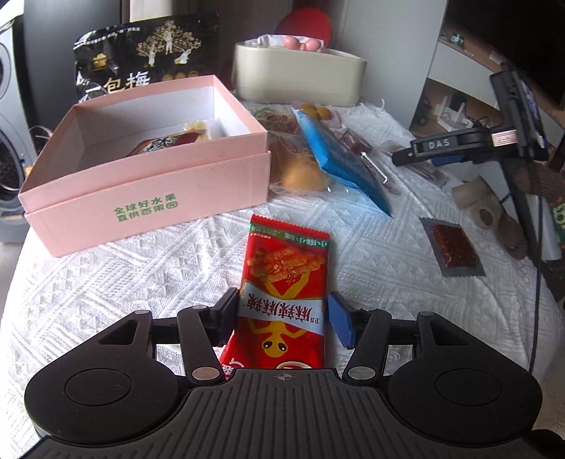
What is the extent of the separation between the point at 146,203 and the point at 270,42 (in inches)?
15.01

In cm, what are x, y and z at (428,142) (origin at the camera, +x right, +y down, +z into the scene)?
(13.6, -8.4, 21.1)

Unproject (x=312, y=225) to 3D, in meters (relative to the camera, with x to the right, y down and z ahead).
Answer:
(0.024, -0.006, 0.217)

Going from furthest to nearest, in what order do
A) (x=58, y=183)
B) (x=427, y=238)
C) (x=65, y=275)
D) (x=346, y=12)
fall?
(x=346, y=12) > (x=427, y=238) > (x=65, y=275) > (x=58, y=183)

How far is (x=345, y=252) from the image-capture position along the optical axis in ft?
0.661

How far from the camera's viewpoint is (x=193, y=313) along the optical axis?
93 mm

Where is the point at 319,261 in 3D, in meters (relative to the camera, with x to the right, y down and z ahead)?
(0.024, 0.018, 0.170)

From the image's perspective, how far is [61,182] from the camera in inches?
5.00

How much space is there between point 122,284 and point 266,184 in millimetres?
135

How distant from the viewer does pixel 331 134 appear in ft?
0.858

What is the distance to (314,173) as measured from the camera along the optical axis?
0.731 ft

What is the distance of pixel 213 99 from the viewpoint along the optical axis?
313 millimetres

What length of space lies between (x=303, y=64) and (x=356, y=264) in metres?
0.340

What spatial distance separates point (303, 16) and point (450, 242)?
0.721 metres

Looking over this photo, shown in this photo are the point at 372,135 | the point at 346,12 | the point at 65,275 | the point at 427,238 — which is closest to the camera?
the point at 65,275

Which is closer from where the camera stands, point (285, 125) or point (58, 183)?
point (58, 183)

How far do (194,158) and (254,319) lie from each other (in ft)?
0.367

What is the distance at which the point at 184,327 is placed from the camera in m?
0.082

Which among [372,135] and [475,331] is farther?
[372,135]

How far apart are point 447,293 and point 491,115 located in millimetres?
2050

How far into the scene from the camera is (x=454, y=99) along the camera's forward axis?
4.209 feet

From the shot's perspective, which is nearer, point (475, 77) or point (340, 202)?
point (340, 202)

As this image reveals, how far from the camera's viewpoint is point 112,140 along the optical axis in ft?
0.934
